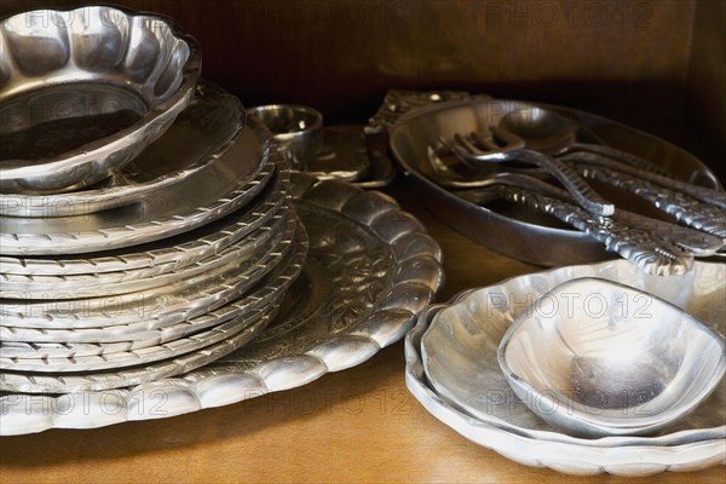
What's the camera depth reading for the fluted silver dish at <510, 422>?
Around 0.872 m

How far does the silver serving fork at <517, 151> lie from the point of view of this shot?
Around 1.159 m

